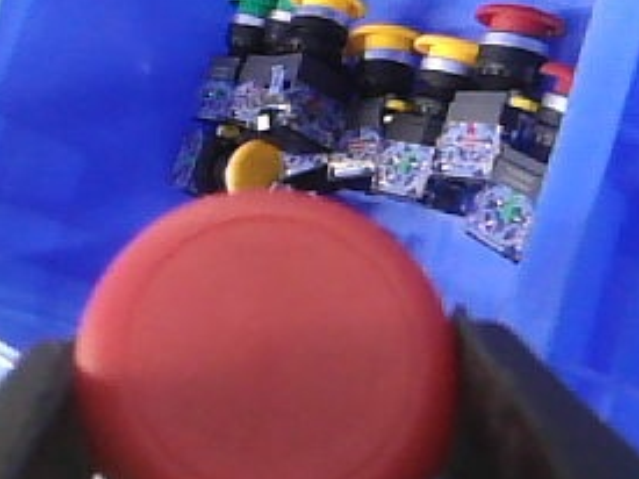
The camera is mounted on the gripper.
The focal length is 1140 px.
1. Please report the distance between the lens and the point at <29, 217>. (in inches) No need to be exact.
Estimated at 24 in.
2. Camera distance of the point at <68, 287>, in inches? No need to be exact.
Roughly 25 in from the viewpoint.
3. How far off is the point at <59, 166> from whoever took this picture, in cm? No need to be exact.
Its depth is about 61 cm.
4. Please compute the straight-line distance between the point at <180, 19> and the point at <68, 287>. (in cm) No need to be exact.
About 16 cm.
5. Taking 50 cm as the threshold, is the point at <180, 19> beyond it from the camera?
yes
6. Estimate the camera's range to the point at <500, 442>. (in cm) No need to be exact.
10 cm, roughly.
